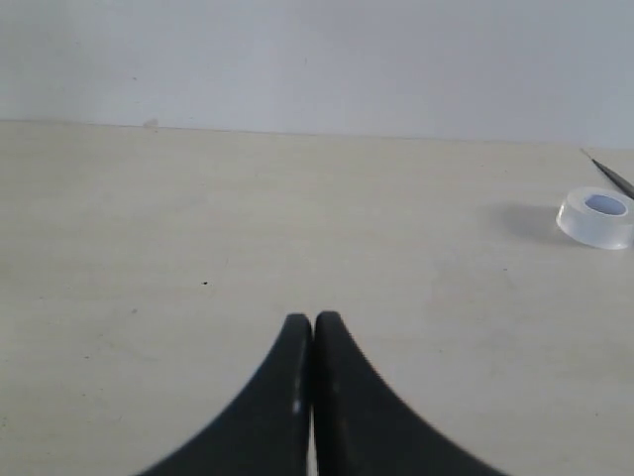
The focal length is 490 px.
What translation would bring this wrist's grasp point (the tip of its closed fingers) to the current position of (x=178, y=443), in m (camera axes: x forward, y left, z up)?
(0.165, 0.079, -0.099)

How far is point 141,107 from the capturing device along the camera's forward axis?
0.659m

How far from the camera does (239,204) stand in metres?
0.513

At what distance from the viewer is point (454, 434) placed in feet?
0.977

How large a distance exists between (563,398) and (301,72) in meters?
0.470

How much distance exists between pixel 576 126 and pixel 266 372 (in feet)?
2.308

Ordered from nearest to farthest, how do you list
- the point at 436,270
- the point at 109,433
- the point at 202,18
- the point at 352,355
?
the point at 352,355
the point at 109,433
the point at 436,270
the point at 202,18

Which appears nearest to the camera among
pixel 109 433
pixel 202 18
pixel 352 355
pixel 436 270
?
pixel 352 355

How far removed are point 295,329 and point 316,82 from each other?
1.867 feet

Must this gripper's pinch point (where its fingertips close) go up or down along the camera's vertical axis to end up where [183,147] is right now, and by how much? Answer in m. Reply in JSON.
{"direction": "up", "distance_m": 0.122}

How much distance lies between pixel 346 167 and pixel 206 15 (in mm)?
248

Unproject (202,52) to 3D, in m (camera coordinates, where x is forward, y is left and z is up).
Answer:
(0.618, 0.142, 0.208)

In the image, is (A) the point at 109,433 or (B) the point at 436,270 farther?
(B) the point at 436,270

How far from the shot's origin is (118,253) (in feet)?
1.421

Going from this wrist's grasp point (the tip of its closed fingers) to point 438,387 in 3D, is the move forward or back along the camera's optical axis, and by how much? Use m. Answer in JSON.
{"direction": "forward", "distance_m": 0.207}

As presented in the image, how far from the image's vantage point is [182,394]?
1.030ft

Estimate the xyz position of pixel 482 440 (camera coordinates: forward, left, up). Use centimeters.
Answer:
(29.5, -10.0, -13.4)

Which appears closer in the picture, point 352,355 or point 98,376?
point 352,355

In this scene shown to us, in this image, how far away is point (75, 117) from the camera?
66.7 centimetres

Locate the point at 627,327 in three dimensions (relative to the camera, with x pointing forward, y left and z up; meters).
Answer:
(0.383, -0.243, -0.086)

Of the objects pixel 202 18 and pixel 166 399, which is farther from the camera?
pixel 202 18

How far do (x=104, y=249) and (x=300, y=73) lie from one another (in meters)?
0.335

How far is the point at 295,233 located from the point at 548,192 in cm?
30.6

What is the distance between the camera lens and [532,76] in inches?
24.94

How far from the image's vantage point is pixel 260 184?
0.552 m

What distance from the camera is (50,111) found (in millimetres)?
663

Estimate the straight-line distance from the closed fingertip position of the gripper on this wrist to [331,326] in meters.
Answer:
0.014
